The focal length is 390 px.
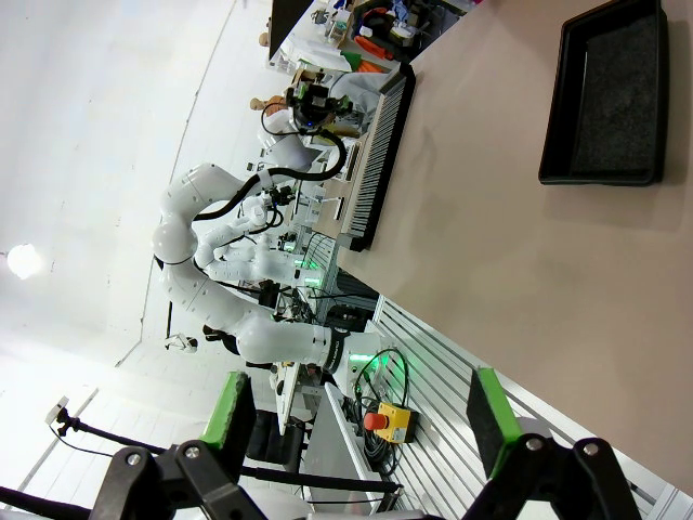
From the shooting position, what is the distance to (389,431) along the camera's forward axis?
2.546 ft

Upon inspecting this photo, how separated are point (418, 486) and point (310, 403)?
2.33m

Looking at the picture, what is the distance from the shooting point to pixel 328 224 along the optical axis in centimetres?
237.5

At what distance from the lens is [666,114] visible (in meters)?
0.21

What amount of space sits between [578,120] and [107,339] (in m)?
5.74

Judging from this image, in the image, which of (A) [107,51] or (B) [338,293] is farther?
(A) [107,51]

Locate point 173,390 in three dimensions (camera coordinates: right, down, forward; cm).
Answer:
(-206.8, 142.4, 414.5)

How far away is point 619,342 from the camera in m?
0.24

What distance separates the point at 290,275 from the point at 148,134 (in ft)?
12.04

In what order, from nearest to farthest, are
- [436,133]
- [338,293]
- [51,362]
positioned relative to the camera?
[436,133] < [338,293] < [51,362]

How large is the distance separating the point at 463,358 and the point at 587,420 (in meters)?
0.46

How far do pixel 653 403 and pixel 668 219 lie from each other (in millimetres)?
130

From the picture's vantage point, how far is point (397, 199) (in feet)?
2.63

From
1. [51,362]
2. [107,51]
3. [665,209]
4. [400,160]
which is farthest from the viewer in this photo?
[107,51]

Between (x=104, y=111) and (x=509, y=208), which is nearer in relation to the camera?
(x=509, y=208)

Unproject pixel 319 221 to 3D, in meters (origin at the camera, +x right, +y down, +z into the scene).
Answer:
(-0.202, -0.338, 2.704)

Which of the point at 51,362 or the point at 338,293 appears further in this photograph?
the point at 51,362

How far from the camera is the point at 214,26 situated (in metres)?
4.27

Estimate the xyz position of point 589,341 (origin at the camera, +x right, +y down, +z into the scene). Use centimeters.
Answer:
(19.2, 5.7, 26.7)

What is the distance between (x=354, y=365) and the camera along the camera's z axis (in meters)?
1.02

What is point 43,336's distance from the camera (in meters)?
3.92

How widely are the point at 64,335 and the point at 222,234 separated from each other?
3910 mm

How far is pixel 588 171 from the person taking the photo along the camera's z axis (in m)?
0.29
